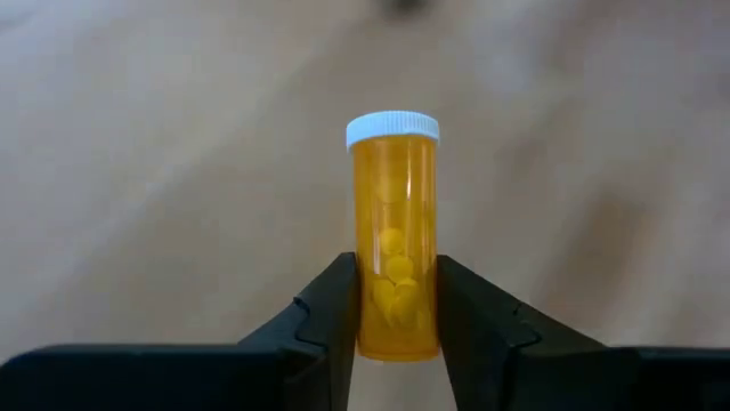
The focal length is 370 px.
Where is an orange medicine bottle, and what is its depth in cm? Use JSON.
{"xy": [391, 136], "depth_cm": 9.4}
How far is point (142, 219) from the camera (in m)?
0.121
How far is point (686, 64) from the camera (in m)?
0.211
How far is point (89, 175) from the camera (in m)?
0.119
